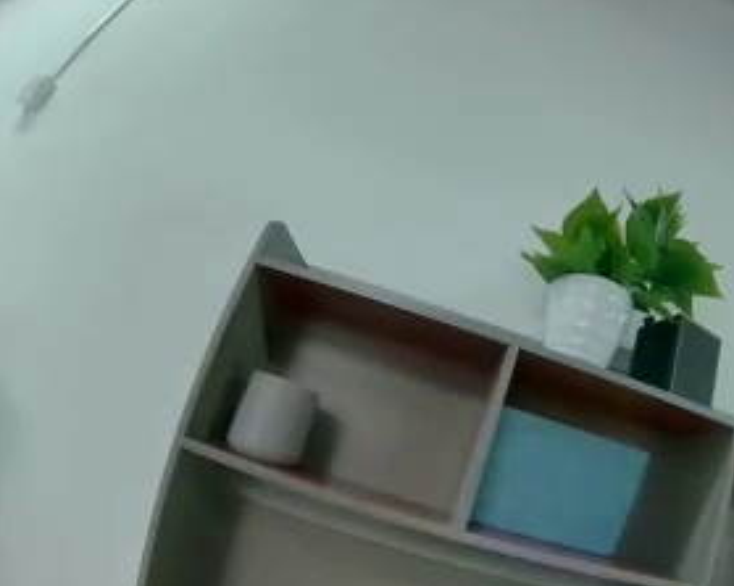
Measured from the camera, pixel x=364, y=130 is 726mm away.
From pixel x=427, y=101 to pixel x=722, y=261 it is 612mm.
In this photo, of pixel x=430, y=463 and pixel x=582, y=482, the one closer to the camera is pixel x=582, y=482.
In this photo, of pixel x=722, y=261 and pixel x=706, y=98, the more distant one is pixel x=706, y=98.
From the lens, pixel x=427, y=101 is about 741mm away.
